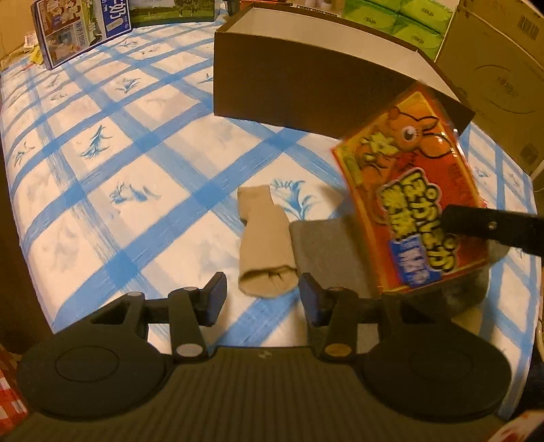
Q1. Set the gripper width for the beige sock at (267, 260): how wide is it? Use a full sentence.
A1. The beige sock at (267, 260) is roughly 1.6 inches across.

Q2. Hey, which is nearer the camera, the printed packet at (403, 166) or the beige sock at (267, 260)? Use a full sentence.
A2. In the depth comparison of the printed packet at (403, 166) and the beige sock at (267, 260), the closer one is the printed packet.

